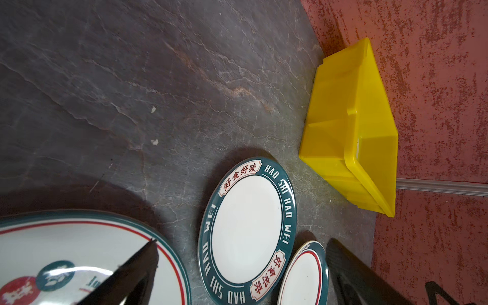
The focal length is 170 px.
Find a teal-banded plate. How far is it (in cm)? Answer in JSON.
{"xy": [248, 229], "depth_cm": 23.7}
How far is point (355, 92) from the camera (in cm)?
27.6
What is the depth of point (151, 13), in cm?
16.8
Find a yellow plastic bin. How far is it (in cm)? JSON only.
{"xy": [349, 140], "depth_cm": 26.0}
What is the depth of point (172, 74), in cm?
18.0
